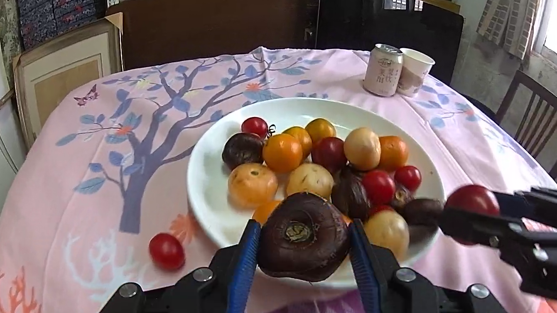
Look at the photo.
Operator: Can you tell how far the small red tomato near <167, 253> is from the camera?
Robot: 16.9 cm from the camera.
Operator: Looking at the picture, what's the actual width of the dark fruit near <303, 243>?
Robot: Around 4.0 cm, I'd say.
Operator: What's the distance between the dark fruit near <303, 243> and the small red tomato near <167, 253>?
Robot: ~12.7 cm
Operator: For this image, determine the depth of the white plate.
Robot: I'd say 20.1 cm.
